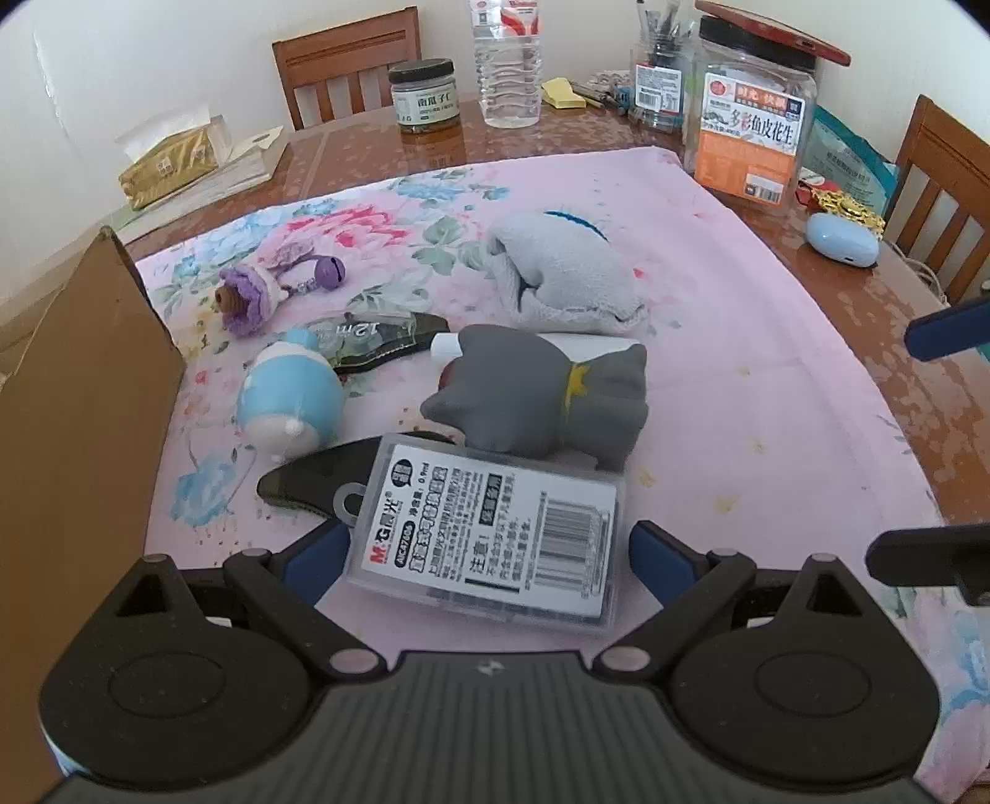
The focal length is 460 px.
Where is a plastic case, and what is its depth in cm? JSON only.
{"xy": [544, 523], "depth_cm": 14.5}
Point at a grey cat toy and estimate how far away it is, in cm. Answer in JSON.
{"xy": [513, 394], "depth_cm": 15.3}
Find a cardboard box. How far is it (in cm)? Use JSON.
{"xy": [94, 367], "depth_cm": 14.8}
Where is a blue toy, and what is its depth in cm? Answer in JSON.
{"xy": [290, 400], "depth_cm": 16.1}
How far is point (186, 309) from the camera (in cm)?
27.8
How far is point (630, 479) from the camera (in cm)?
16.8
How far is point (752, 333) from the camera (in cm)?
20.8
